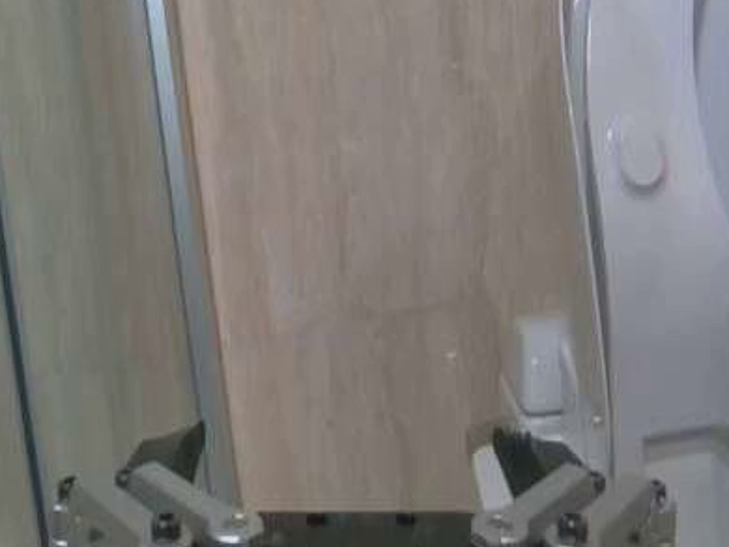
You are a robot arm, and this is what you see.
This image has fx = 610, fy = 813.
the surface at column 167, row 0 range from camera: 756 mm
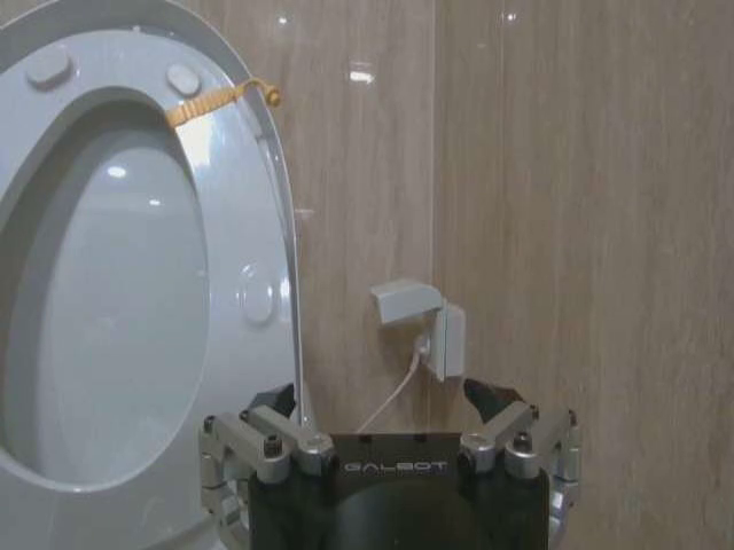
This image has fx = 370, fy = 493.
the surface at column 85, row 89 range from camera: 380 mm
